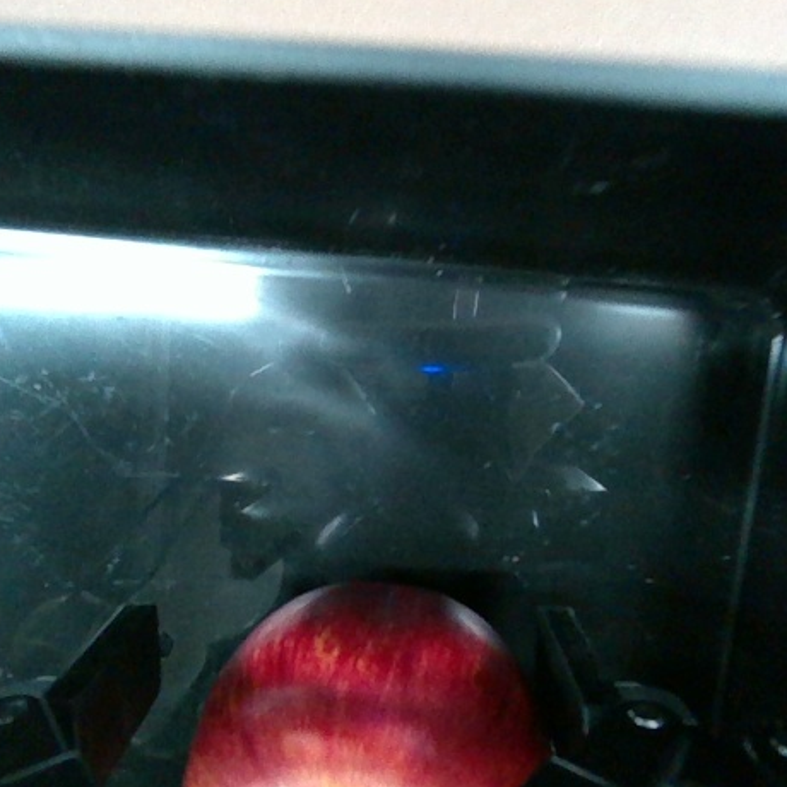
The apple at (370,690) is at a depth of 10.9 cm.
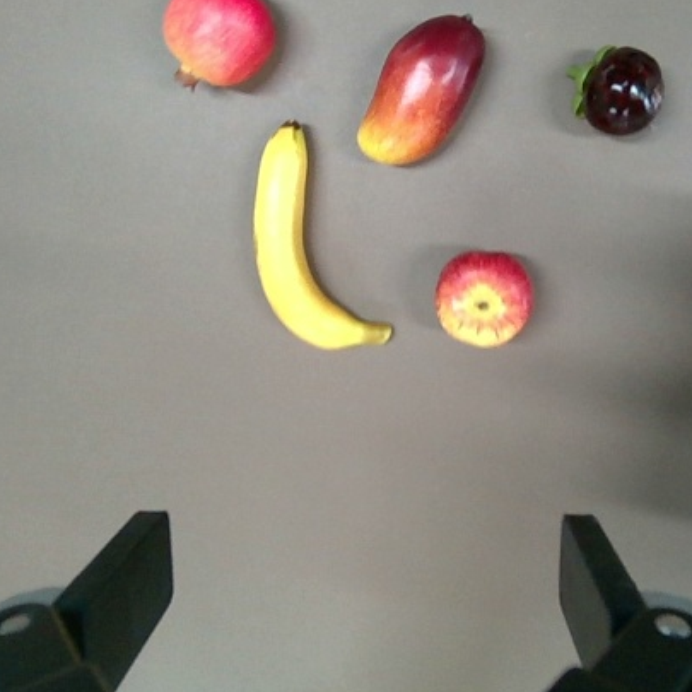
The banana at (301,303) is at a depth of 53.2 cm.
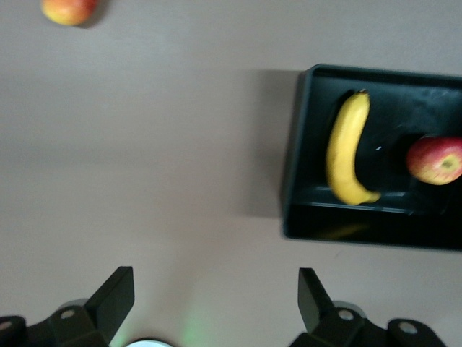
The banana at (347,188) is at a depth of 44.6 cm.
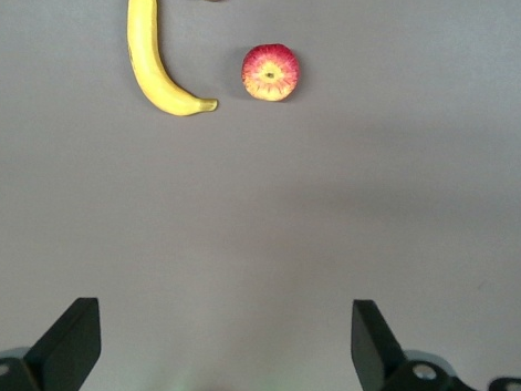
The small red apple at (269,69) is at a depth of 53.2 cm.
